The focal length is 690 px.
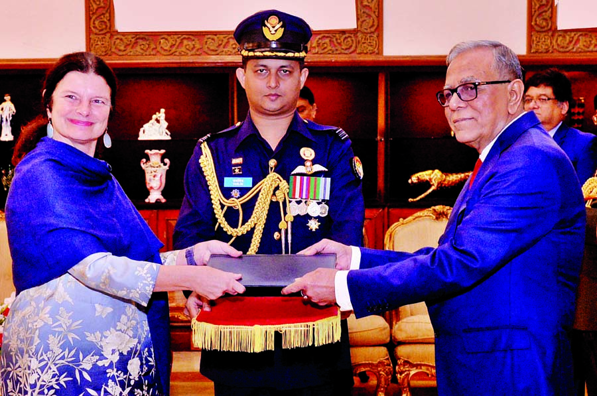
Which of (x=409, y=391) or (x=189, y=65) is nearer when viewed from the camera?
(x=409, y=391)

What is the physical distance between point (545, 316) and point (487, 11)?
3716mm

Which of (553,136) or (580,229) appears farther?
(553,136)

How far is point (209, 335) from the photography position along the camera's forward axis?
6.03 ft

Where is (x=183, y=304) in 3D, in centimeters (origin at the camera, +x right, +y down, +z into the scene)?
(-73, 67, 437)

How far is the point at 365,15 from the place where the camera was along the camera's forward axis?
4.89 meters

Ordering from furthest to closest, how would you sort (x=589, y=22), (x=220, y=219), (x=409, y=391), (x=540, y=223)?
1. (x=589, y=22)
2. (x=409, y=391)
3. (x=220, y=219)
4. (x=540, y=223)

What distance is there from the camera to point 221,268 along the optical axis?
75.8 inches

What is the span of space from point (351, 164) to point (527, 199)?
0.78 m

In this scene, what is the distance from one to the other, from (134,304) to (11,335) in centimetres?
33

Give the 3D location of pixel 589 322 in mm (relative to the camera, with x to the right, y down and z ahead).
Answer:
(1319, 566, 3137)

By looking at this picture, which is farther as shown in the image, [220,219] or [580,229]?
[220,219]

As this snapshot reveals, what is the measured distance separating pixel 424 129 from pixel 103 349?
3.80 meters

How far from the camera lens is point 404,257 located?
2213 millimetres

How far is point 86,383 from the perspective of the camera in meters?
1.77

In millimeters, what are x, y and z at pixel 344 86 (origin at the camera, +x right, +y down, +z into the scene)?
(344, -833, 5168)

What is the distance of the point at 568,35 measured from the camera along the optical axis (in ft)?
15.9

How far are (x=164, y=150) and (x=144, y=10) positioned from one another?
1.00 metres

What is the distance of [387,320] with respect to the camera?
3.95 meters

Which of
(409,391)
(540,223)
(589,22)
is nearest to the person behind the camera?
(540,223)

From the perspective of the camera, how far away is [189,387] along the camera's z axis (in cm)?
422

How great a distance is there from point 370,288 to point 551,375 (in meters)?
0.49

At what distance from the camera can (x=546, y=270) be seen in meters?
1.70
